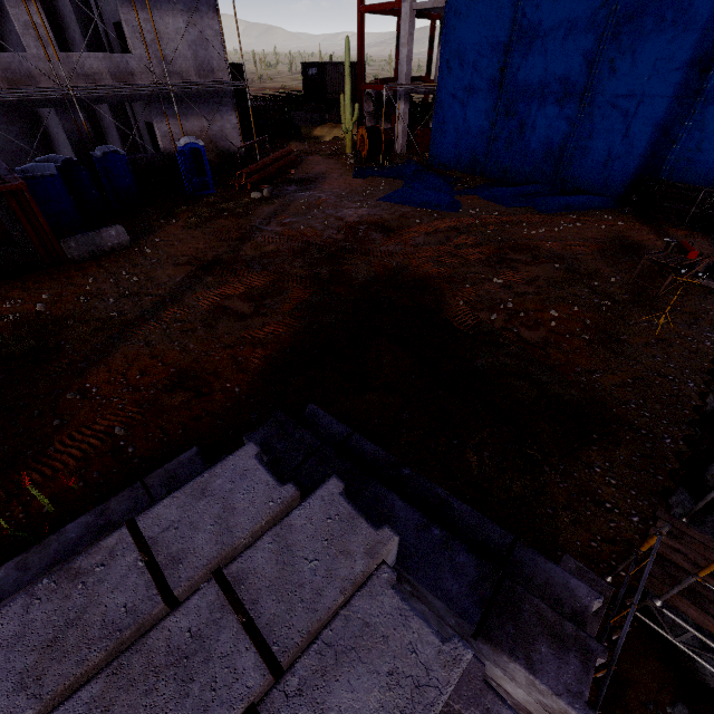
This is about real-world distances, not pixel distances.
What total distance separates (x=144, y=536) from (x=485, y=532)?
11.2 ft

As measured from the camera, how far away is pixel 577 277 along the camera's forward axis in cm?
1106

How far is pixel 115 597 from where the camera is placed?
189cm

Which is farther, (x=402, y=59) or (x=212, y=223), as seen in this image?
(x=402, y=59)

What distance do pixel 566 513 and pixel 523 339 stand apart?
438 centimetres

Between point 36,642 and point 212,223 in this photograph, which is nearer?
point 36,642

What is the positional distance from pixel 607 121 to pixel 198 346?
1924 centimetres

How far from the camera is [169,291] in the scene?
34.5 feet

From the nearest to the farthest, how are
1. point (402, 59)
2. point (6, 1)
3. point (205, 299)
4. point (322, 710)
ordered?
point (322, 710) → point (205, 299) → point (6, 1) → point (402, 59)

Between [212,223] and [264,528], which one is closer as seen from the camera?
[264,528]

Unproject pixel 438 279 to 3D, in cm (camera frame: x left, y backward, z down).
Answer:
(-255, -1111, -241)

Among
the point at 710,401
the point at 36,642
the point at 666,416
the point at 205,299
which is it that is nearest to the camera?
the point at 36,642

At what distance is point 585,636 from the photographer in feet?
9.71

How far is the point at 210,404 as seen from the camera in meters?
7.04

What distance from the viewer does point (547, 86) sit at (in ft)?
54.3

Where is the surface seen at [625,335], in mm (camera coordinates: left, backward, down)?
(-6564, -8734, -532)

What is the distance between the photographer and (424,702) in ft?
5.15

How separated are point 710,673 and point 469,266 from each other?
1164 centimetres

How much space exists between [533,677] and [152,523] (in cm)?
306

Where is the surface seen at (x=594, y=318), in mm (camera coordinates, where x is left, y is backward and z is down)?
(-6184, -9312, -1004)

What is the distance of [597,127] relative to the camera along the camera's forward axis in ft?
52.4

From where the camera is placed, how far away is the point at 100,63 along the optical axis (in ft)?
51.7

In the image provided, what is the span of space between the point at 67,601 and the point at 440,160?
81.8 feet
